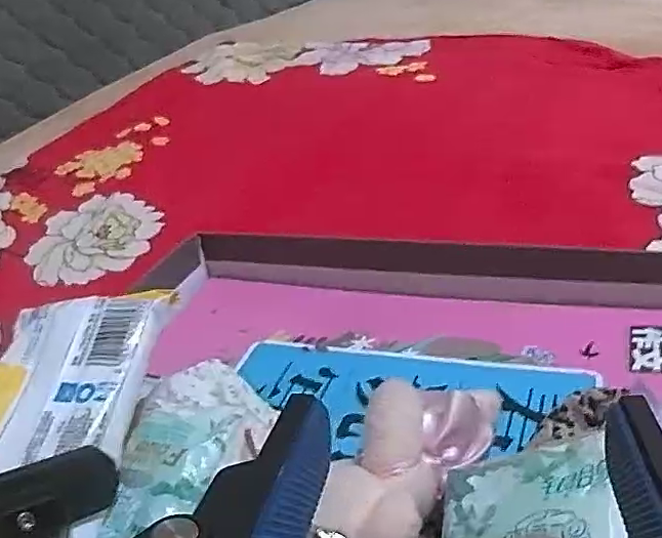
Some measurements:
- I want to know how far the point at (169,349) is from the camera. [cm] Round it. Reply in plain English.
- Close to 32 cm.
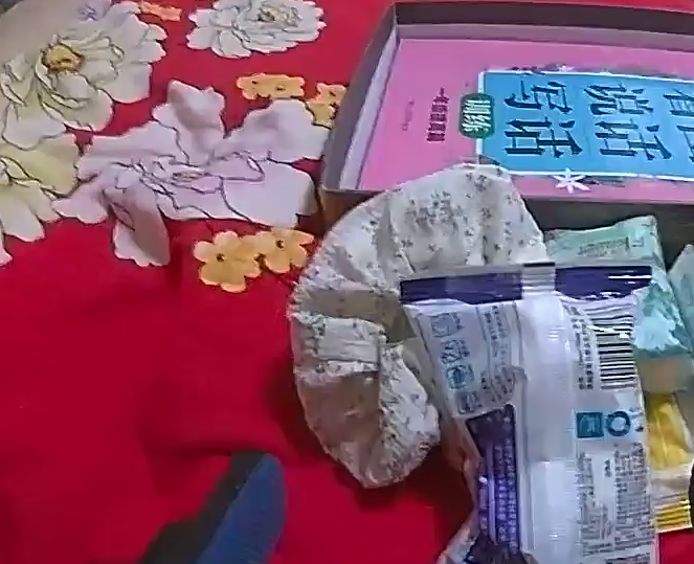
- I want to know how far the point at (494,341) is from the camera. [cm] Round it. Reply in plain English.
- Close to 18 cm.
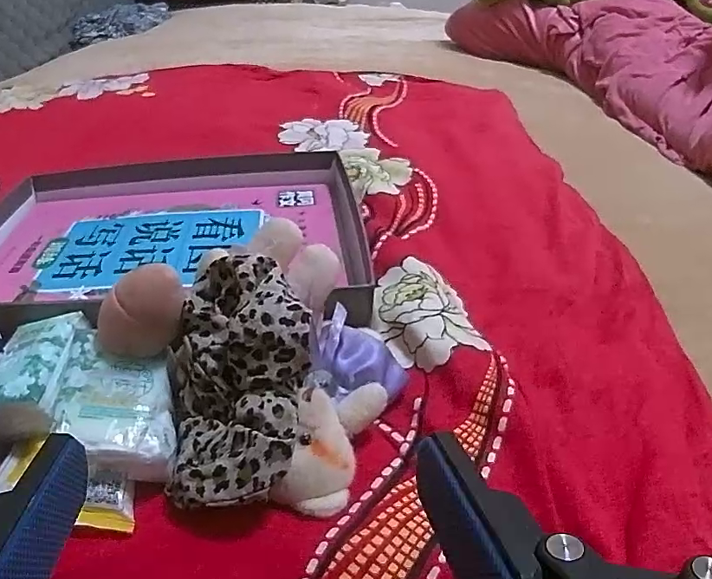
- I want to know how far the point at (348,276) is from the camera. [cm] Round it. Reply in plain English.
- Close to 34 cm.
